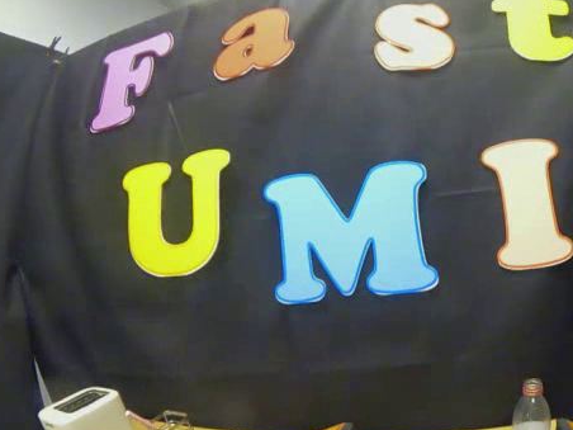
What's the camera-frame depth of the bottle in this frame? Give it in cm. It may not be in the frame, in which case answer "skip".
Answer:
44.9
